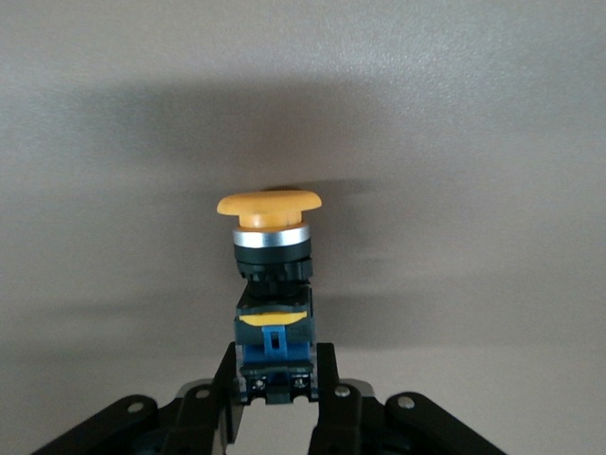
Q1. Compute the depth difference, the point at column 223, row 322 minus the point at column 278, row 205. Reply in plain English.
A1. From the camera, the point at column 223, row 322 is more distant than the point at column 278, row 205 by 1.9 inches.

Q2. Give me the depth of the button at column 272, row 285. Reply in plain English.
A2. The camera sees the button at column 272, row 285 at a depth of 5.4 inches.

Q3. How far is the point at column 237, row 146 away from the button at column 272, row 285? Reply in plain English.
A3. The 3D distance between the point at column 237, row 146 and the button at column 272, row 285 comes to 2.4 inches.

